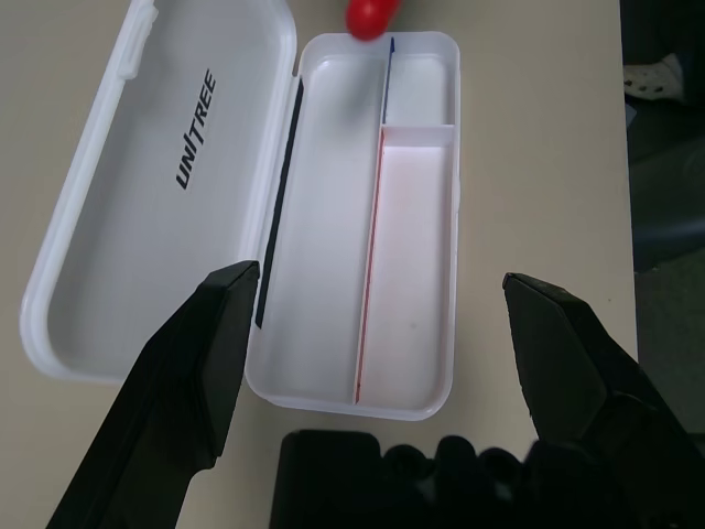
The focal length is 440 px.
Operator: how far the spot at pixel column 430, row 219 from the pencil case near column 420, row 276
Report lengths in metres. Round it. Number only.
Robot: 0.03
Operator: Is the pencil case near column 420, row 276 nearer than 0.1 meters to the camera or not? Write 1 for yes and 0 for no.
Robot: 0
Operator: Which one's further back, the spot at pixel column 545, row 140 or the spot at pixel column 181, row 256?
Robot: spot at pixel column 545, row 140
